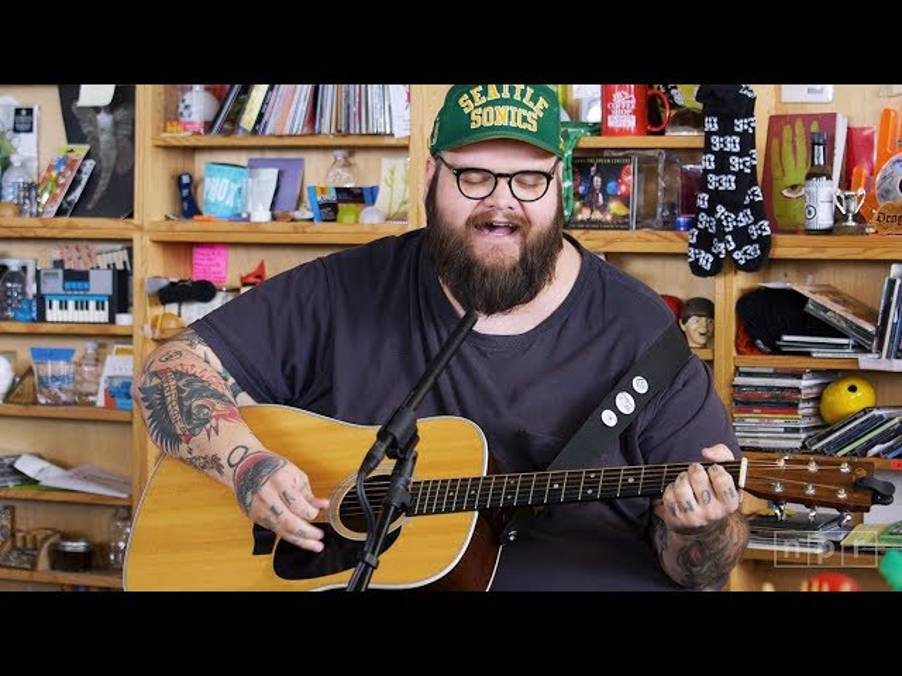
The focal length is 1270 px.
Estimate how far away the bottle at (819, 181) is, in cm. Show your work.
Endpoints: (819, 131), (819, 233)
True size ≈ 27.6 cm
Apparent size = 233 − 131 = 102 px
Distance = focal length × true size ÷ apparent size = 1270 × 27.6 ÷ 102 = 343.6 cm
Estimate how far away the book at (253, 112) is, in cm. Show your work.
Endpoints: (262, 84), (243, 134)
True size ≈ 16.8 cm
Apparent size = √((262 − 243)² + (134 − 84)²) = 53 px
Distance = focal length × true size ÷ apparent size = 1270 × 16.8 ÷ 53 = 402.6 cm
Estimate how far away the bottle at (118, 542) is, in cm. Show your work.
Endpoints: (124, 506), (113, 569)
True size ≈ 21.7 cm
Apparent size = √((124 − 113)² + (569 − 506)²) = 64 px
Distance = focal length × true size ÷ apparent size = 1270 × 21.7 ÷ 64 = 430.6 cm
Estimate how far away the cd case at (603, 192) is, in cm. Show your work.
Endpoints: (602, 155), (602, 229)
True size ≈ 21.6 cm
Apparent size = 229 − 155 = 74 px
Distance = focal length × true size ÷ apparent size = 1270 × 21.6 ÷ 74 = 370.7 cm
